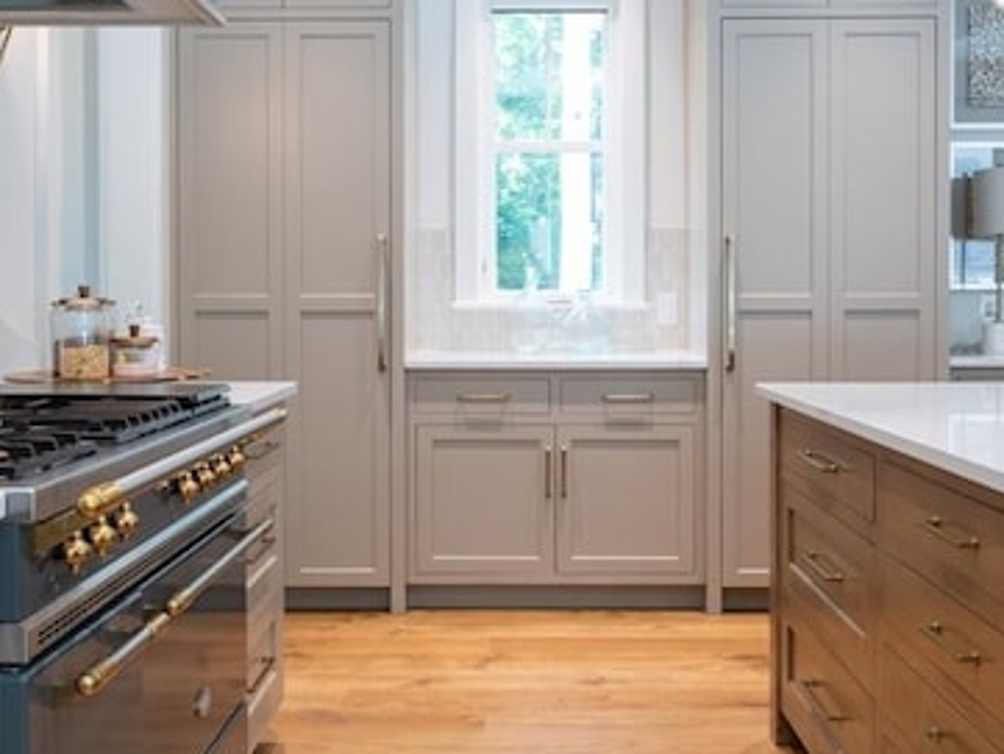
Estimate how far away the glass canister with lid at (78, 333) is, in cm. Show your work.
Edges: (81, 285), (81, 381)
Real size: about 22.6 cm
Size in pixels = 381 - 285 = 96 px
Focal length: about 1100 px
Distance from the camera = focal length * real size / size in pixels = 1100 * 22.6 / 96 = 259.0 cm
